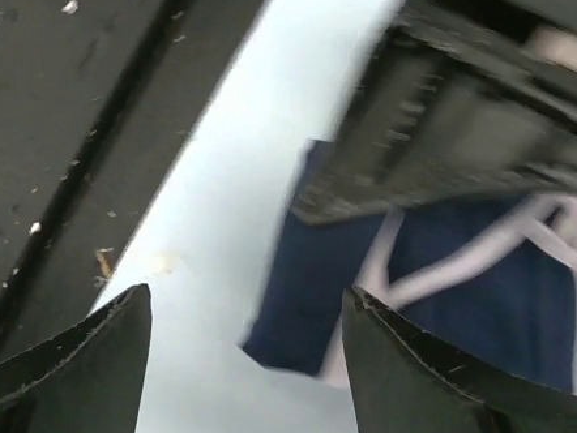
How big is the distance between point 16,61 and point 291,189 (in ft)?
0.41

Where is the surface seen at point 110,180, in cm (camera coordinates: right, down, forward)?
(-8.1, -1.6, 22.8)

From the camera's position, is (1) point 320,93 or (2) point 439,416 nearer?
(2) point 439,416

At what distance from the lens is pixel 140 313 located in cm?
13.0

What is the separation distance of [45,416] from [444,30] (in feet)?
0.48

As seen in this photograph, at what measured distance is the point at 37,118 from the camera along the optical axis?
0.20m

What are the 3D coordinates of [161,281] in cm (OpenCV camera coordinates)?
(-5.5, 2.8, 21.8)

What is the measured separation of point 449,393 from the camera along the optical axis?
7.4cm

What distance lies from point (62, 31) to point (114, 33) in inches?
0.82

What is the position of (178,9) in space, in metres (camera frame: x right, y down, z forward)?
(-0.048, -0.089, 0.221)

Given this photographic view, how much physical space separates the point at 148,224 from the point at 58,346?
12.5 centimetres

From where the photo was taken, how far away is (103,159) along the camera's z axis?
8.92 inches

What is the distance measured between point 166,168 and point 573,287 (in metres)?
0.19

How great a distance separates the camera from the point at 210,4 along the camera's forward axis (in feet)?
0.73

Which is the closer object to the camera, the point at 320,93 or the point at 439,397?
the point at 439,397

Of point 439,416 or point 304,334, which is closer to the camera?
point 439,416

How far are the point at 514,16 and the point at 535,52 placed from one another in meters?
0.01

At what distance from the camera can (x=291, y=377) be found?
0.751ft

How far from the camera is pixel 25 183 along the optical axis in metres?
0.20

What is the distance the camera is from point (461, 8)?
15.6cm

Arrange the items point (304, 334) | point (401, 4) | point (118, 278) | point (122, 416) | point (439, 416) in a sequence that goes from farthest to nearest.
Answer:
point (118, 278), point (304, 334), point (401, 4), point (122, 416), point (439, 416)

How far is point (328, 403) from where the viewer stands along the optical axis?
0.761 feet

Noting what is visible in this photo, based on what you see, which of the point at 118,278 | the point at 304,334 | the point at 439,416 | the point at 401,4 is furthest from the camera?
the point at 118,278
